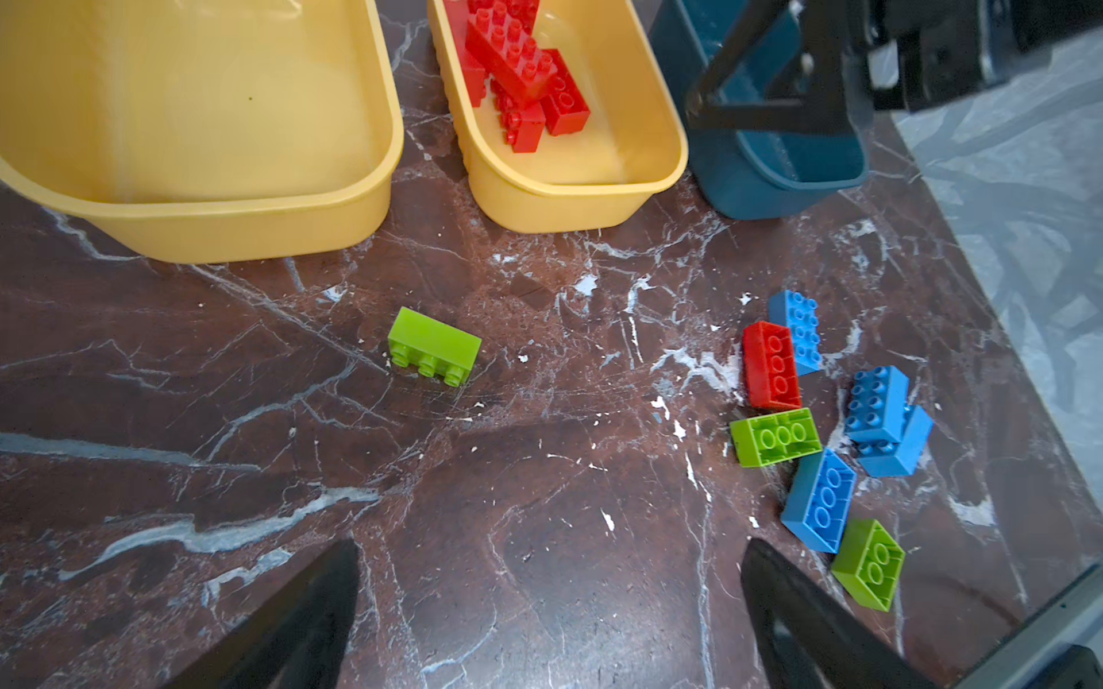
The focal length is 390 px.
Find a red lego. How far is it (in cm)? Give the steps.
Pixel: (767, 340)
Edges: (745, 369), (795, 363)
Size in the image = √((795 - 745)² + (369 - 363)²) = 50 px
Physical size ≈ 4.3 cm
Depth = focal length · physical size / size in the image = 390 · 4.3 / 50 = 33.5 cm
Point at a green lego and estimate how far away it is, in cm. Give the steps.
Pixel: (431, 345)
Edges: (389, 332), (472, 365)
Size in the image = √((472 - 389)² + (365 - 332)²) = 89 px
Physical size ≈ 4.8 cm
Depth = focal length · physical size / size in the image = 390 · 4.8 / 89 = 21.0 cm
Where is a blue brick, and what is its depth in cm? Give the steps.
Pixel: (817, 506)
Edges: (806, 545), (832, 451)
Size in the image = √((832 - 806)² + (545 - 451)²) = 98 px
Physical size ≈ 7.0 cm
Depth = focal length · physical size / size in the image = 390 · 7.0 / 98 = 27.9 cm
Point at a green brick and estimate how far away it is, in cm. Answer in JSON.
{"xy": [779, 436], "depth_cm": 29.4}
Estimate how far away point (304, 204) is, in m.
0.183
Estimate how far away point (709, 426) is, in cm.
29.8
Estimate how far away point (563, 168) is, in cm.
32.3
